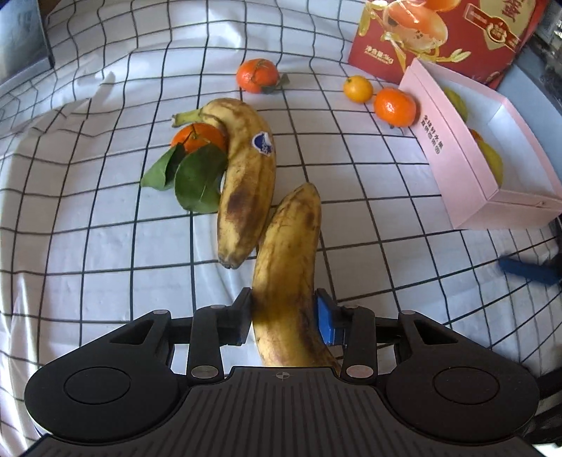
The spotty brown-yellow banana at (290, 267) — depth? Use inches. 5.4 inches
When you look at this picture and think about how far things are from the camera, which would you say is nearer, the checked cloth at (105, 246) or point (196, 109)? the checked cloth at (105, 246)
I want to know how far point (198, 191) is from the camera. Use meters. 0.172 meters
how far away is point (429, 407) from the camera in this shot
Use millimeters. 42 millimeters
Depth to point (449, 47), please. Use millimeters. 223 millimeters
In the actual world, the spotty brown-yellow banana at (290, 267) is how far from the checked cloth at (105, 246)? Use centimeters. 14.7 centimeters
